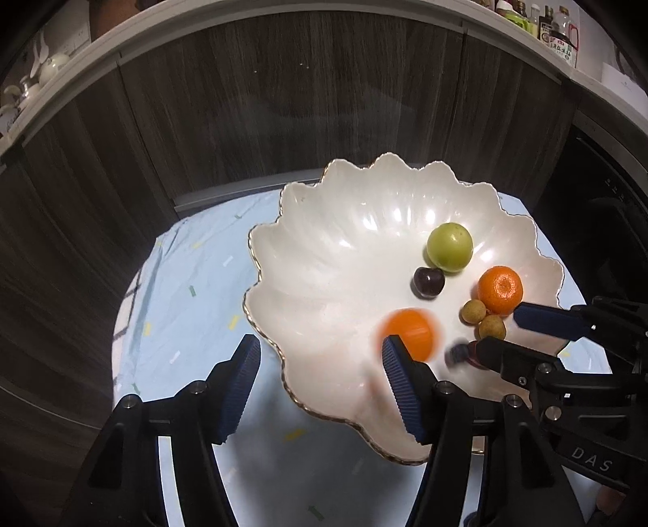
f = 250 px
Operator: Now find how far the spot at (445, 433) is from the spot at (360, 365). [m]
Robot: In the real scene, the spot at (360, 365) and the spot at (445, 433) are separated by 0.131m, point to point.
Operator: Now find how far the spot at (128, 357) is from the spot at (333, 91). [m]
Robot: In the real scene, the spot at (333, 91) and the spot at (128, 357) are separated by 0.463m, point to point.
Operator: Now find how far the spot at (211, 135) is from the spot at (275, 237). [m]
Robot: In the real scene, the spot at (275, 237) and the spot at (211, 135) are separated by 0.304m, point to point.
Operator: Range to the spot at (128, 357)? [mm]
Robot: Looking through the camera, the spot at (128, 357) is about 182mm away.
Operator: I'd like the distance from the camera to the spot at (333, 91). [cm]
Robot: The spot at (333, 91) appears at a camera distance of 32.8cm.
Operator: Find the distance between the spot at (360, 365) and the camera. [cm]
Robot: From the viewpoint of this photo, the spot at (360, 365) is 18.2cm away.
